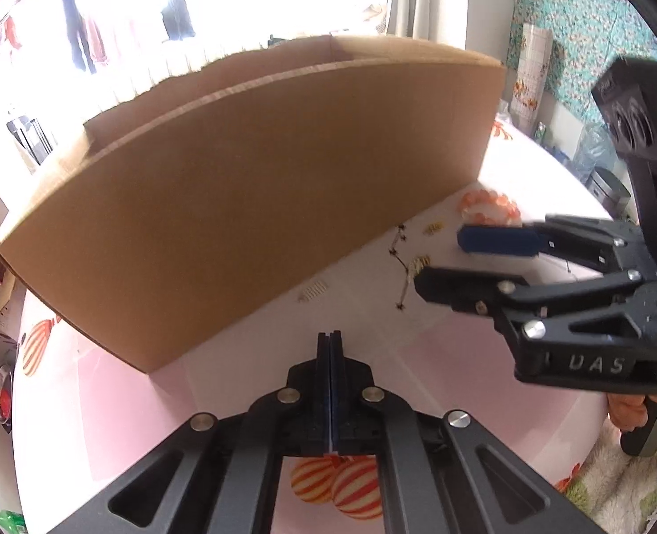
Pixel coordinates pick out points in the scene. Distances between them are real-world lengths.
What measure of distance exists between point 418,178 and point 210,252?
0.141m

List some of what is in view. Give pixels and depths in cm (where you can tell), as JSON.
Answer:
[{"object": "cardboard box", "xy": [258, 190], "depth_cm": 10.9}, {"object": "green mat", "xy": [626, 479]}, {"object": "small pale grid-shaped earring", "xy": [313, 291], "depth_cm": 17.5}]

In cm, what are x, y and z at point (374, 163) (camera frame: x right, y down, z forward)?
(2.5, -5.6, 14.1)

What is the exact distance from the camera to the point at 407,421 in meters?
0.066

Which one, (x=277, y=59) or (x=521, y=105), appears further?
(x=521, y=105)

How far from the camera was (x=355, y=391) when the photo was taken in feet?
0.276

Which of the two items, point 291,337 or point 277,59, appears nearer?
point 291,337

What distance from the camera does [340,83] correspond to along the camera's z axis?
0.093 m

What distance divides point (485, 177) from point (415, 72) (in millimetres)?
187

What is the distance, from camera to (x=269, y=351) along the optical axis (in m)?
0.152

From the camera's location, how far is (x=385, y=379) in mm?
138

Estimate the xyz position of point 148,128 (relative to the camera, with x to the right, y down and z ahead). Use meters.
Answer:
(-0.054, -0.043, 0.063)

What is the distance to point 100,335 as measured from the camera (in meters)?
0.099

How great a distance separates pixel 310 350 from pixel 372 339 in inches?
1.42

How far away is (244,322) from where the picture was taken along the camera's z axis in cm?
16.5

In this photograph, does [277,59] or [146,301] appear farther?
[277,59]

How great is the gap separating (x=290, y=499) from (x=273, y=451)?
0.262 ft

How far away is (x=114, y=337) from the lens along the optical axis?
0.106 m
